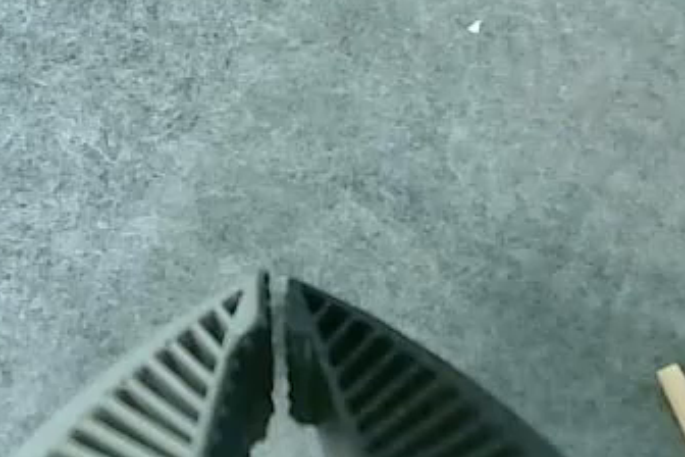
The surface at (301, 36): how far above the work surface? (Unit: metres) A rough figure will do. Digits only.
0.00
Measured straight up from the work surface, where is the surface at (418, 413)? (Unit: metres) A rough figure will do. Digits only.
0.07
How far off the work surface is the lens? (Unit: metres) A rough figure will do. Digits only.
0.18
